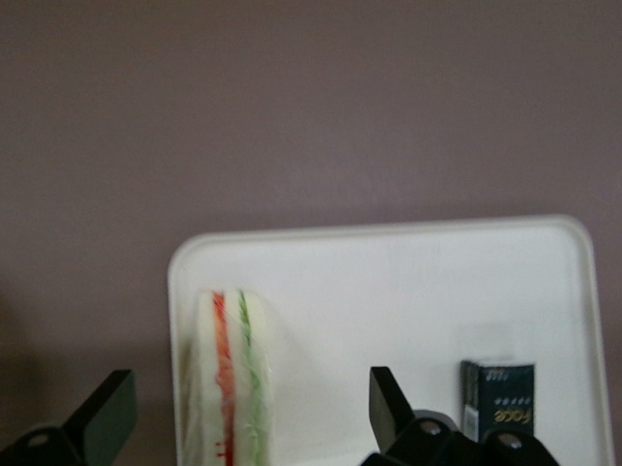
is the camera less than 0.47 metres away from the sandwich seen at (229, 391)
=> yes
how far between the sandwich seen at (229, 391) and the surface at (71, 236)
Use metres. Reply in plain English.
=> The distance is about 0.174 metres.
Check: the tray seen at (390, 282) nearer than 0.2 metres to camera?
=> no
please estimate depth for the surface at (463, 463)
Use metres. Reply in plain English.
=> The camera is 0.095 metres from the surface at (463, 463).
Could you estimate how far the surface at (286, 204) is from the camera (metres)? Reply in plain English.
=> The depth is 0.341 metres.
